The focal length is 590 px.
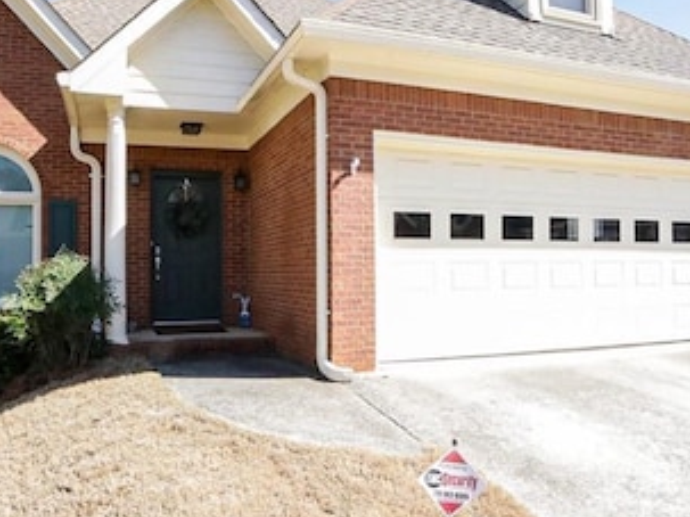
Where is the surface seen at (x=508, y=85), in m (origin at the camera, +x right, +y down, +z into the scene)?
(1.97, -2.14, 7.41)

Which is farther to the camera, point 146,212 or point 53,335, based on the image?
point 146,212

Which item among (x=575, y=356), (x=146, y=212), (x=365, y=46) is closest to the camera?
(x=365, y=46)

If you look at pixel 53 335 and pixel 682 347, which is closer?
pixel 53 335

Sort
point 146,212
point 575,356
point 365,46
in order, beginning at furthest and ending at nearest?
point 146,212, point 575,356, point 365,46

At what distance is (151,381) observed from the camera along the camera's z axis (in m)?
6.18

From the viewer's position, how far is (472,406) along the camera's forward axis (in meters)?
5.74

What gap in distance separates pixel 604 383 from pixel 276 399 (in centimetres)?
363

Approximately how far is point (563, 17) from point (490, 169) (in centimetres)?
299

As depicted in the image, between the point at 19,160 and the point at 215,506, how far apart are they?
7804 mm

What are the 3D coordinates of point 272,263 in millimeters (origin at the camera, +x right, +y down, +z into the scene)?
(-1086, 54, 8343)

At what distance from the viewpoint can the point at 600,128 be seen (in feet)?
26.6

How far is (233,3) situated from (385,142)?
119 inches

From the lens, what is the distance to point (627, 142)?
8.32 meters

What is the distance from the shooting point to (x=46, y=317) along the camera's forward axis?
22.2 ft

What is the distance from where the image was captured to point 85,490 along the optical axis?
4.32 meters

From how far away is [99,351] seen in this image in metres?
7.26

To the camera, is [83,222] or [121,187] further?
[83,222]

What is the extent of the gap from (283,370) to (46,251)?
4.89m

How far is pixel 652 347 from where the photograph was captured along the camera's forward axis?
8.60 m

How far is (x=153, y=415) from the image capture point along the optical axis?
5280 millimetres

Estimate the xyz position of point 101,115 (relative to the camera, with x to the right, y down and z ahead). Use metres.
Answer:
(-3.76, -2.20, 8.60)

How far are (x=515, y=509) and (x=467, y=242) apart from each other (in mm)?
3964
